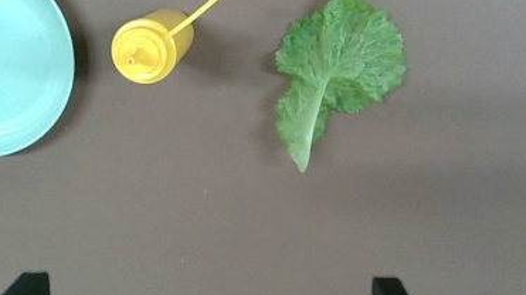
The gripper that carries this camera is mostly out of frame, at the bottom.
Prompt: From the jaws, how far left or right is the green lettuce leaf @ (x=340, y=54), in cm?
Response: 9.9 centimetres right

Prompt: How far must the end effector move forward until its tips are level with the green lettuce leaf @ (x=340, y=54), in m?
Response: 0.366 metres

